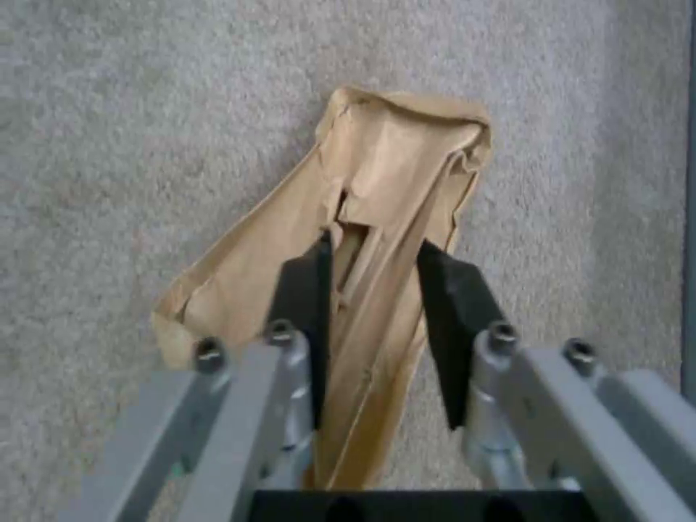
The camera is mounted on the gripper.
viewer distance to the spot at pixel x=524, y=108	0.253 m.
viewer distance to the spot at pixel x=512, y=219	0.232 m.
viewer distance to the tan paper bag at x=378, y=195	0.147 m.
viewer distance to the spot at pixel x=170, y=396	0.068 m.
viewer distance to the spot at pixel x=188, y=137	0.150 m.
